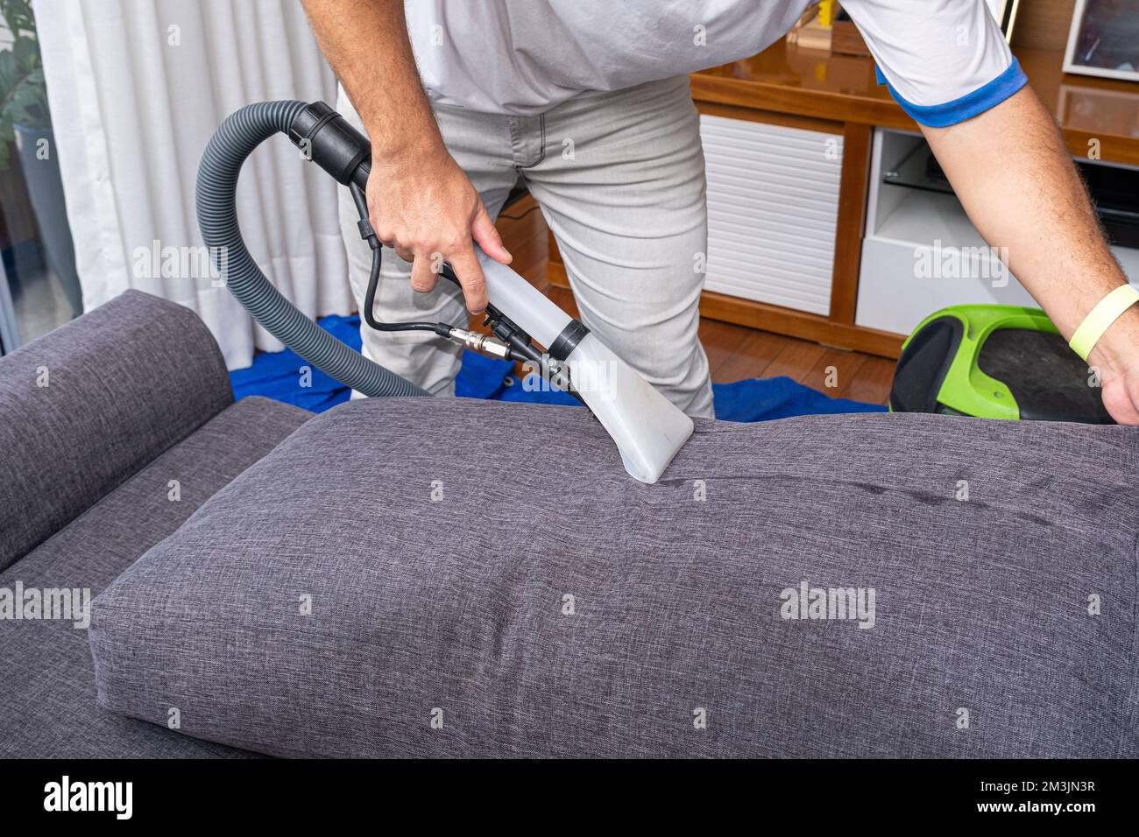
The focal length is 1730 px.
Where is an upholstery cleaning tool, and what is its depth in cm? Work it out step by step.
Pixel: (505, 292)
Opposite edges: (201, 166), (679, 446)
Apparent size = sqrt((679 - 201)**2 + (446 - 166)**2) = 554 px
True size ~ 52.9 cm
Distance from the camera = focal length * true size / apparent size = 1730 * 52.9 / 554 = 165.2 cm
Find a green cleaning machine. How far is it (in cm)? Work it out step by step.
Pixel: (994, 367)
Opposite edges: (899, 358), (1097, 381)
Apparent size = sqrt((1097 - 899)**2 + (381 - 358)**2) = 199 px
True size ~ 24.9 cm
Distance from the camera = focal length * true size / apparent size = 1730 * 24.9 / 199 = 216.5 cm
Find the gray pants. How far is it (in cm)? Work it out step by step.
Pixel: (593, 223)
Opposite edges: (351, 278), (703, 203)
Apparent size = sqrt((703 - 351)**2 + (278 - 203)**2) = 360 px
True size ~ 40.5 cm
Distance from the camera = focal length * true size / apparent size = 1730 * 40.5 / 360 = 194.6 cm
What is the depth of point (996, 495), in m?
1.43
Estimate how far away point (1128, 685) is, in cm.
133.3
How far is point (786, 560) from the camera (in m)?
1.40
